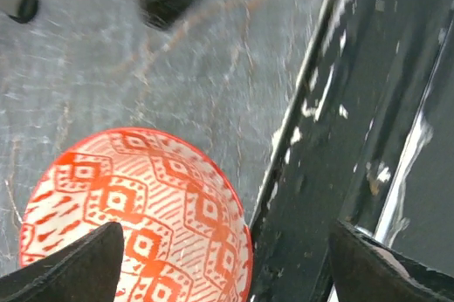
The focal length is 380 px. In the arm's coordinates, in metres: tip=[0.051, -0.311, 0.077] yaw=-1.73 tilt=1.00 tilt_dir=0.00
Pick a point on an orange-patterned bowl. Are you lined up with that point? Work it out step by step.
Orange-patterned bowl: at (134, 178)
Going straight down, the gripper lands at: (255, 227)
Offset right in the picture ≈ -0.055 m
Offset up in the picture ≈ 0.026 m
Picture right, in the arm's axes = (cos(yaw), sin(yaw)) = (cos(-1.73), sin(-1.73)) = (-0.159, -0.987)
Picture up, in the arm's axes = (-sin(yaw), cos(yaw)) = (0.987, -0.159)
Move = offset right × picture right + offset up × picture up = -0.055 × (-0.159, -0.987) + 0.026 × (0.987, -0.159) = (0.034, 0.050) m
Goal = tip + move = (0.051, -0.311) + (0.034, 0.050) = (0.085, -0.261) m
Distance to move = √(0.034² + 0.050²) = 0.060 m
Lined up (within 0.02 m)? 0.060 ≥ 0.02, so no
